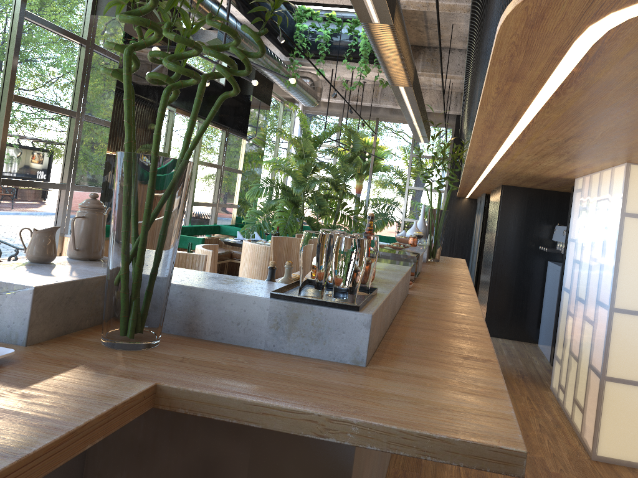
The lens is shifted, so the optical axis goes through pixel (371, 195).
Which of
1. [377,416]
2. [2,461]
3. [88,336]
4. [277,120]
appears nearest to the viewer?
[2,461]

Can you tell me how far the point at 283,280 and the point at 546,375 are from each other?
4484mm

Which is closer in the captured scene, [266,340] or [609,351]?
[266,340]

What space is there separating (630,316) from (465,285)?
1.11 metres

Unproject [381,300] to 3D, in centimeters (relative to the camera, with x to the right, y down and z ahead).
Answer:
(3, 35, 186)

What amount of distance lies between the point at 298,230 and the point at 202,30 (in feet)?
13.2

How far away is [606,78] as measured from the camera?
183cm

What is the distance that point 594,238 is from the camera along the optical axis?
438 centimetres

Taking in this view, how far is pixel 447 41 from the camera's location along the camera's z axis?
9322mm

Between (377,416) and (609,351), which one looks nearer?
(377,416)

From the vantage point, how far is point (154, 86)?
6949 millimetres

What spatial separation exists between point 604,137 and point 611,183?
50.3 inches

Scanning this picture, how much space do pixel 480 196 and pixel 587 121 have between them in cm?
931

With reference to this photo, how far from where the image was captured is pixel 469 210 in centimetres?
1347

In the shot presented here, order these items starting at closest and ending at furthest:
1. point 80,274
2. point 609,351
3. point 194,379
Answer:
point 194,379 → point 80,274 → point 609,351

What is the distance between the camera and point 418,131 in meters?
5.44

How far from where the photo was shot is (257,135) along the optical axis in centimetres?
1064

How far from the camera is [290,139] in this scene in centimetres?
1035

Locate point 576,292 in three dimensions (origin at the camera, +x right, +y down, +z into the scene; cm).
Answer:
(175, 84, 472)

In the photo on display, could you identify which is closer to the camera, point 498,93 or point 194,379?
point 194,379

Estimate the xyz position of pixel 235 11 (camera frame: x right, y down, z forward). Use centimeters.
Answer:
(-225, -304, 916)

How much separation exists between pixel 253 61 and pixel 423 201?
21.6 feet

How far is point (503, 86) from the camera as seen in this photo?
212 centimetres
